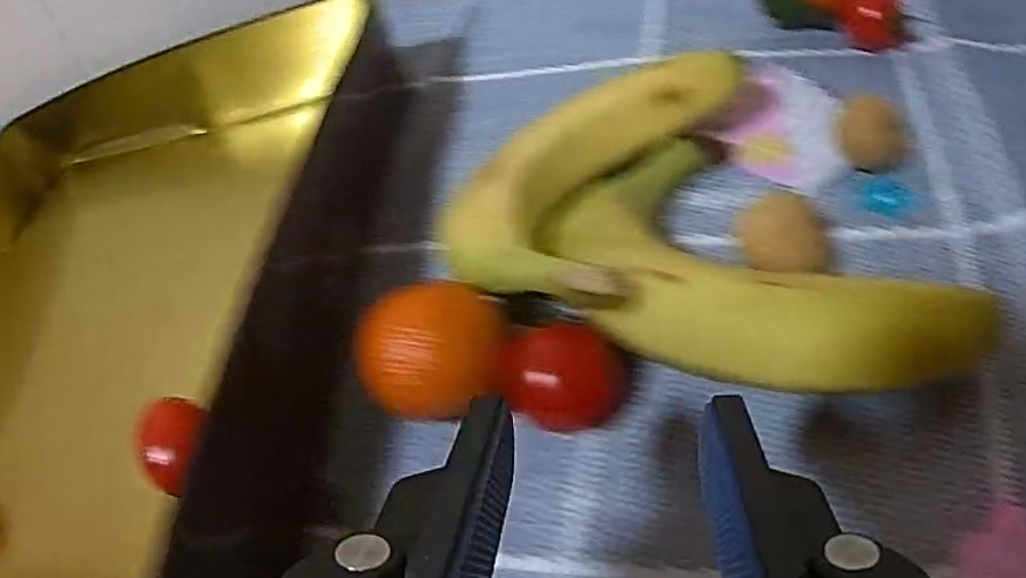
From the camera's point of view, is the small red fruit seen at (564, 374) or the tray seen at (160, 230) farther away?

Between the tray seen at (160, 230) and the small red fruit seen at (564, 374), the more distant from the lens is the tray.

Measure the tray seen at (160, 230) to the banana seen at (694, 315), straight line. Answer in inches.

Between the tray seen at (160, 230) and the banana seen at (694, 315), the distance is 10.3in.

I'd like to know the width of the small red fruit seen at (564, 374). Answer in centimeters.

To grasp the small red fruit seen at (564, 374), the gripper must open about 3.1cm.

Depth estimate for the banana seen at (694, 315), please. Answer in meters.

Seen from the camera, the banana seen at (694, 315) lies at a depth of 0.170m.

